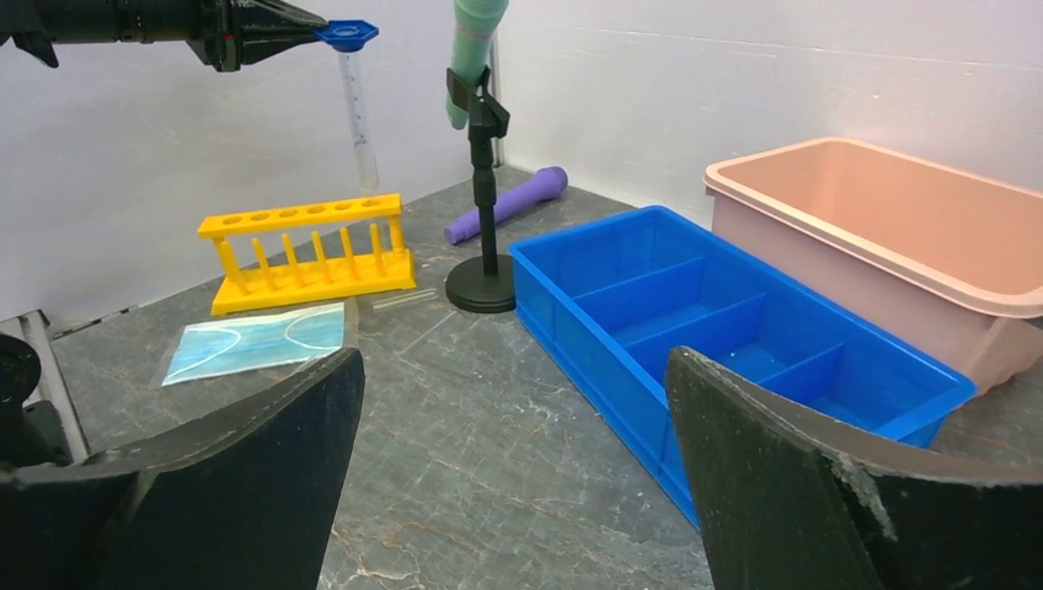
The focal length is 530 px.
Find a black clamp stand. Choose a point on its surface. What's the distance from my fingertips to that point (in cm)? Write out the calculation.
Where the fingertips would meet: pixel (513, 356), depth ≈ 15.0 cm
Black clamp stand: pixel (480, 282), depth ≈ 61.8 cm
Ahead = object depth − fingertip depth = 61.8 − 15.0 = 46.8 cm
Right of the fingertips ≈ -4.3 cm
Down from the fingertips ≈ -3.4 cm
Total distance = √(ahead² + right² + down²) = √(46.8² + (-4.3)² + (-3.4)²) = 47.1 cm
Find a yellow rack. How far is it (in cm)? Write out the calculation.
Position in the image: (349, 275)
Edges: (222, 264), (403, 239)
Apparent size = √((403 − 222)² + (264 − 239)²) = 183 px
True size ≈ 21.2 cm
Distance = focal length × true size / apparent size = 530 × 21.2 / 183 = 61.4 cm
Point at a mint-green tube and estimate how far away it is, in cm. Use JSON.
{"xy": [469, 58], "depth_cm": 47.9}
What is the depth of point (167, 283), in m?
0.725
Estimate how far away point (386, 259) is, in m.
0.675
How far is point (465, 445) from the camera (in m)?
0.439
